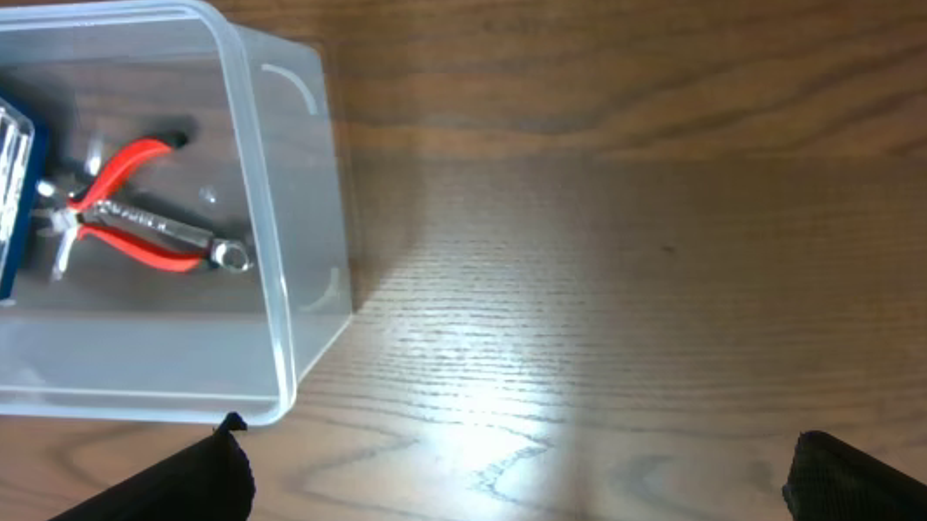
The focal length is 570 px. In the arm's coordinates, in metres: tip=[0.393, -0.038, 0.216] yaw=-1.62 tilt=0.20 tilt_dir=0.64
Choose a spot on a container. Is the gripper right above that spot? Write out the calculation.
Container: at (129, 342)
Spot straight below the gripper: (570, 225)
Error right in the image ≈ -0.276 m
Error up in the image ≈ -0.080 m
Image right, in the arm's axes = (cos(yaw), sin(yaw)) = (cos(-1.62), sin(-1.62)) = (-0.049, -0.999)
Image up, in the arm's axes = (-sin(yaw), cos(yaw)) = (0.999, -0.049)
Move = error right * image right + error up * image up = -0.276 * (-0.049, -0.999) + (-0.080) * (0.999, -0.049) = (-0.066, 0.280) m
Target = tip + move = (0.393, -0.038) + (-0.066, 0.280) = (0.327, 0.242) m
Distance to move = sqrt((-0.066)^2 + 0.280^2) = 0.288 m
Lined up (within 0.02 m)? 0.288 >= 0.02, so no
